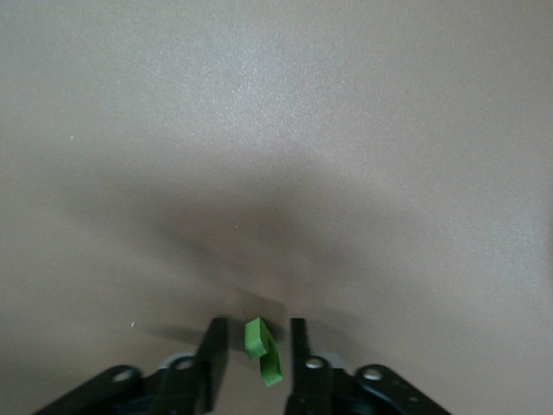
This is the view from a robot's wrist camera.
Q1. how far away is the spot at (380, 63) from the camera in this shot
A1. 14.5 cm

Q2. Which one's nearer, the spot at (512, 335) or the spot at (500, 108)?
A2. The spot at (500, 108)

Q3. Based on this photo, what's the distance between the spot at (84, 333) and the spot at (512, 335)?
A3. 21.7 cm

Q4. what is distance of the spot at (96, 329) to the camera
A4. 15.6 cm

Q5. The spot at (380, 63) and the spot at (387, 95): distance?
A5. 1.4 cm

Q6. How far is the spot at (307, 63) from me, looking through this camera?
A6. 14.2 cm

